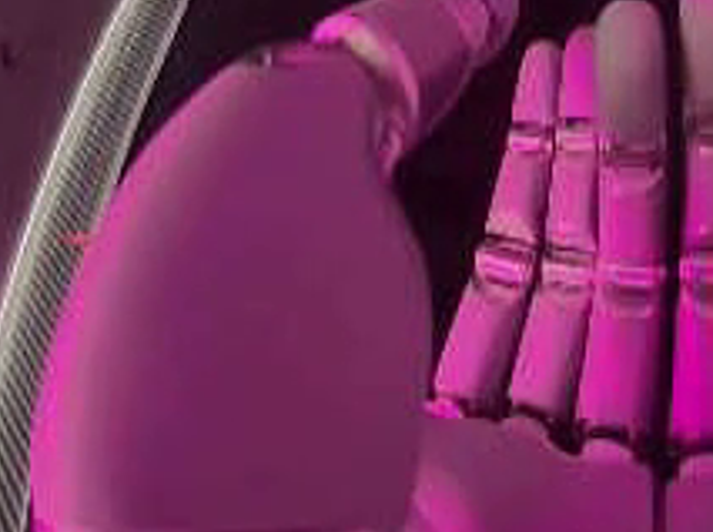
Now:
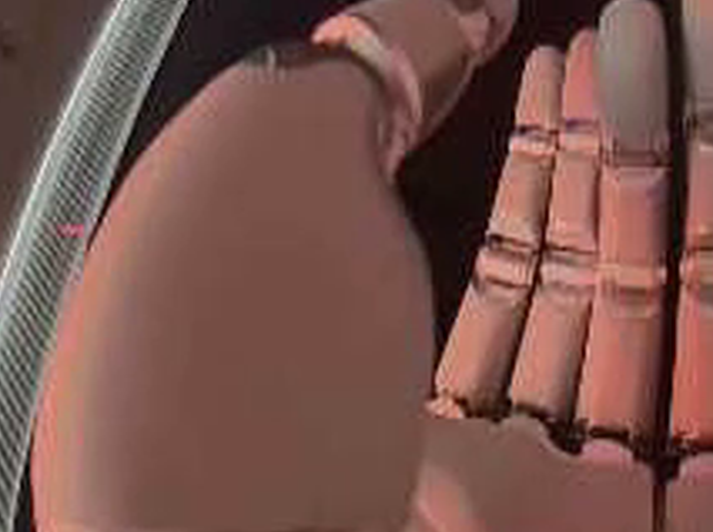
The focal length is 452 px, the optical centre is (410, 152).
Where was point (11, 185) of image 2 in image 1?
[14, 196]
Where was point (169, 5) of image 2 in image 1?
[167, 10]
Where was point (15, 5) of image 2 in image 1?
[14, 16]
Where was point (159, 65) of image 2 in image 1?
[159, 72]
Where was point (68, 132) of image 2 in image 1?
[70, 141]
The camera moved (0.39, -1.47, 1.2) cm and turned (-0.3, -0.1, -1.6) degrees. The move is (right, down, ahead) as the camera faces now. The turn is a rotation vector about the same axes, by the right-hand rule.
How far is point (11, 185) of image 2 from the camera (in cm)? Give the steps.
Match in image 1: (14, 196)
Lens distortion: too large to triangulate
Depth ≈ 121.8 cm
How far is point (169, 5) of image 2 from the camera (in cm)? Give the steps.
Match in image 1: (167, 10)
Lens distortion: too large to triangulate
Depth ≈ 159.2 cm
